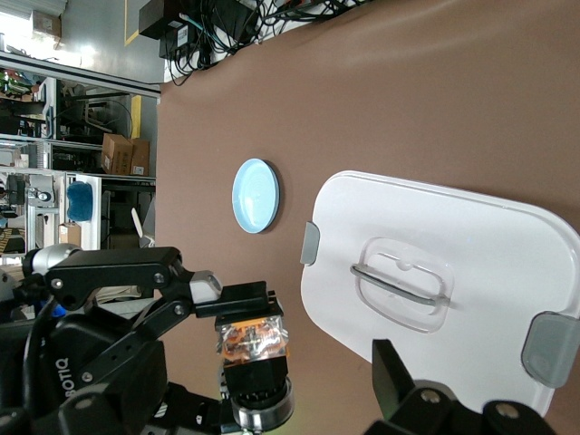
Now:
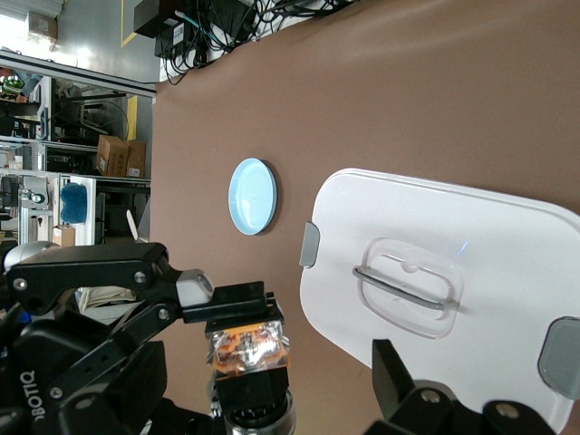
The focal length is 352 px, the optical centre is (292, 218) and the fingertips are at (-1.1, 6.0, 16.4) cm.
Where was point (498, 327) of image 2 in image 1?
[486, 321]
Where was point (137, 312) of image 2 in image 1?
[155, 308]
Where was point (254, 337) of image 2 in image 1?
[258, 330]
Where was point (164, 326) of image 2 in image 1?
[179, 320]
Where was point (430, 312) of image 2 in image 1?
[423, 307]
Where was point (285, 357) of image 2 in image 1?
[284, 347]
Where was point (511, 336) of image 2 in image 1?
[497, 330]
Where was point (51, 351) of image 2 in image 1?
[82, 341]
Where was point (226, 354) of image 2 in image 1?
[233, 345]
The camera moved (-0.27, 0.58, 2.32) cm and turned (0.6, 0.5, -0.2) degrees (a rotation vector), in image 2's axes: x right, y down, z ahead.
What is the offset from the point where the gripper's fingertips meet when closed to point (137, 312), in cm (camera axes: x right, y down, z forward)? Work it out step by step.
Same point in image 1: (155, 308)
Lens distortion: small
Corrected for the turn = (155, 308) rotated by (-0.6, -0.5, 0.2) degrees = (151, 312)
Disparity in x = 151 - 137 = 14 px
Pixels from centre = 151 - 292 = -141 px
Depth = (focal length * move right - pixels from centre * move ahead) / disparity = (352 * (-0.27) - (-141) * 2.32) / 14 = (-95.04 - (-327.12)) / 14 = 232.08 / 14 = 16.6 cm
Right of the camera = (x - centre x) * depth / focal length = (137 - 292) * 16.6 / 352 = -7.3 cm
Down from the camera = (y - centre y) * depth / focal length = (312 - 218) * 16.6 / 352 = 4.4 cm
From the fingertips = (right, down, depth) - fingertips = (-7.3, 4.4, 16.6) - (-1.1, 6.0, 16.4) = (-6.2, -1.6, 0.2) cm
Is that point where the fingertips would close? no
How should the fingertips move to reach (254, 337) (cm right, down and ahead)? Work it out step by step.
Same point in image 1: (258, 330)
Lens distortion: small
Corrected for the turn = (258, 330) rotated by (-0.6, -0.5, 0.2) degrees = (254, 334)
Disparity in y = 334 - 337 = -3 px, too small to triangulate
Depth: about 16.3 cm
Right of the camera = (x - centre x) * depth / focal length = (254 - 292) * 16.3 / 352 = -1.8 cm
Down from the camera = (y - centre y) * depth / focal length = (337 - 218) * 16.3 / 352 = 5.5 cm
From the fingertips = (right, down, depth) - fingertips = (-1.8, 5.5, 16.3) - (-1.1, 6.0, 16.4) = (-0.7, -0.5, -0.1) cm
Is that point where the fingertips would close? yes
